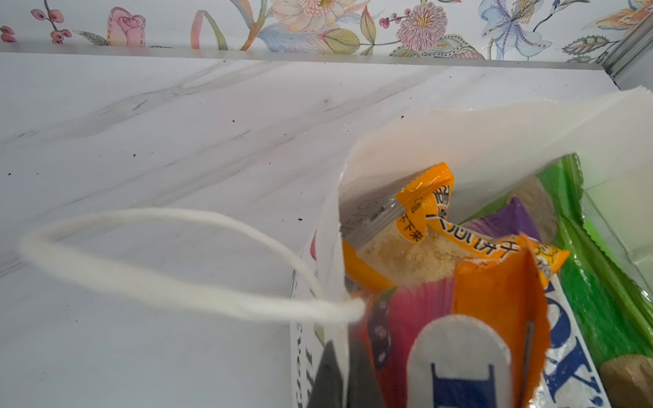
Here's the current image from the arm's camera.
What's the camera depth reading for the surface at x=572, y=0?
A: 0.261 m B: 0.549 m
B
Judge whether the surface at x=124, y=387 lies more than 0.1 m away from the camera.
A: Yes B: No
A
how far is the surface at x=45, y=399 from the surface at x=469, y=65 in real life
A: 0.080 m B: 0.330 m C: 0.163 m D: 0.671 m
D
how far is it the surface at x=76, y=43 to the surface at x=572, y=0
A: 5.554 m B: 2.917 m C: 1.532 m D: 0.804 m
D
Of the surface at x=76, y=43 and the surface at x=469, y=65, which one is farther from the camera?
A: the surface at x=469, y=65 B: the surface at x=76, y=43
A
